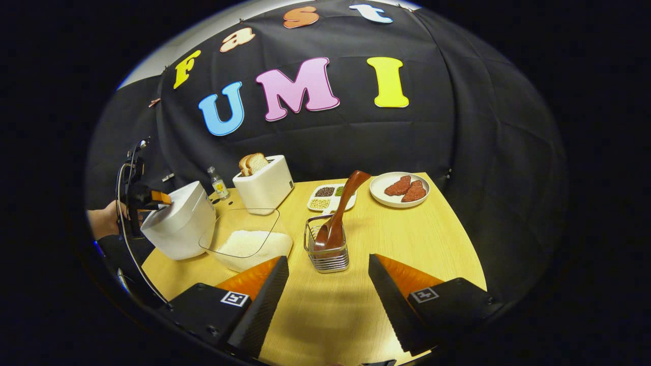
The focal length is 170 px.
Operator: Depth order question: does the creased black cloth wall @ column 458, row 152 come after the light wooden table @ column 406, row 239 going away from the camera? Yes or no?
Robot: Yes
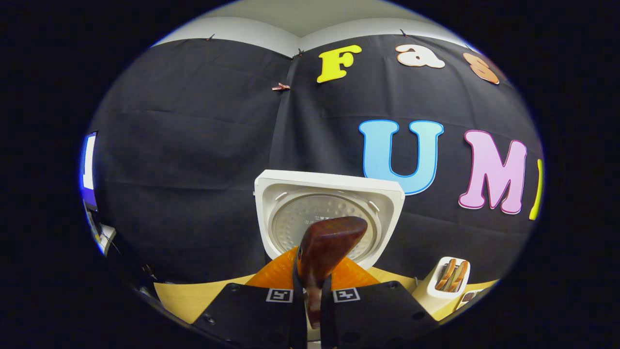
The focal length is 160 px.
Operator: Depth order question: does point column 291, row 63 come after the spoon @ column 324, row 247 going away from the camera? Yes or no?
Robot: Yes
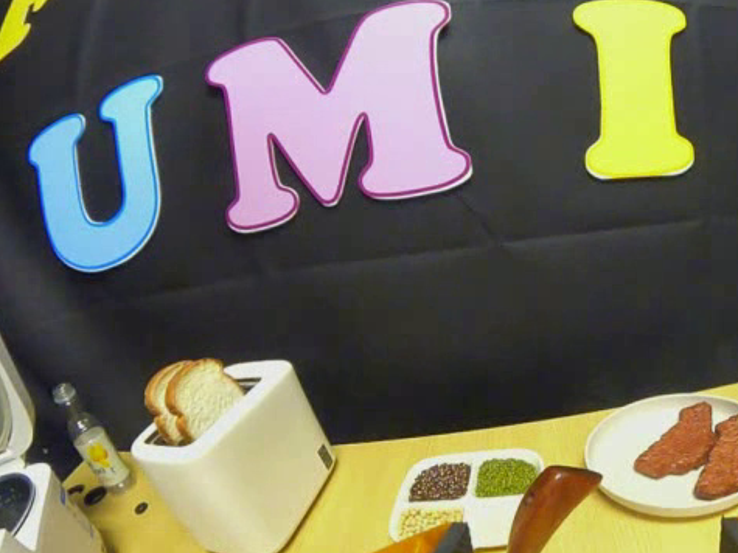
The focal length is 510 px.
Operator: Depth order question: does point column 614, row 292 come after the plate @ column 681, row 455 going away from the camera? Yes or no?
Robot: Yes
